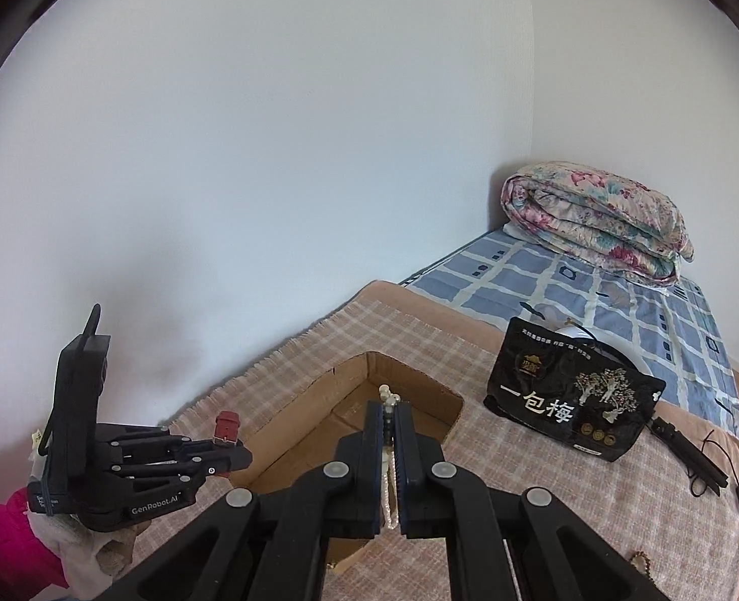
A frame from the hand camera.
Q1. Along the viewing direction, how far away is the surface at (639, 245)? [centimetres]
A1. I'd estimate 72.7 centimeters.

Q2. Of the surface at (520, 218) and the surface at (247, 338), which one is farther from the camera?
A2. That's the surface at (520, 218).

Q3. Report the depth value at the surface at (234, 258). [centimetres]
A3. About 42.9 centimeters.

